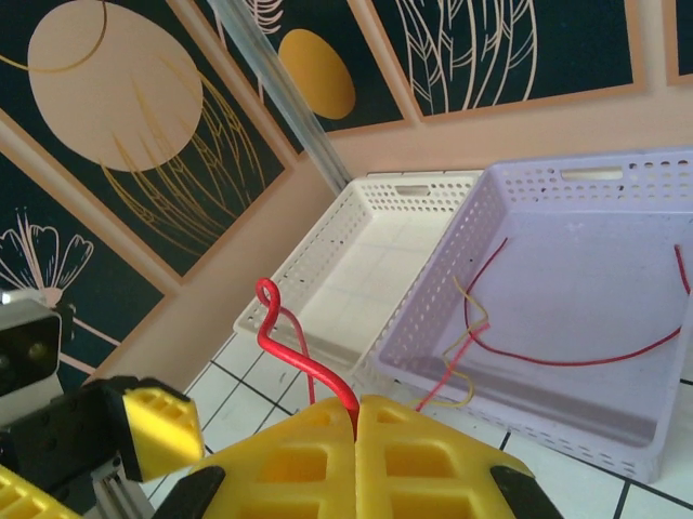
In terms of depth, which comes first from the camera: the surface at (616, 412) or the surface at (599, 450)? Reply in plain English.
That's the surface at (599, 450).
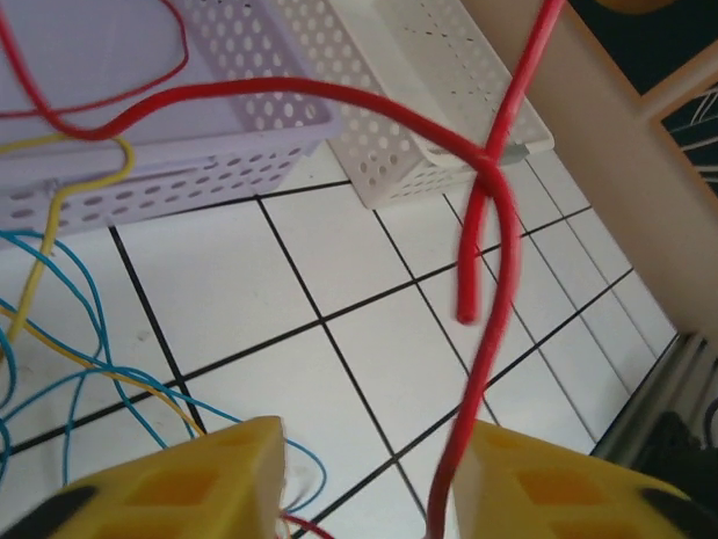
In terms of depth, which comes first from the camera: the surface at (602, 34) or the surface at (234, 315)? Reply in plain English.
That's the surface at (234, 315).
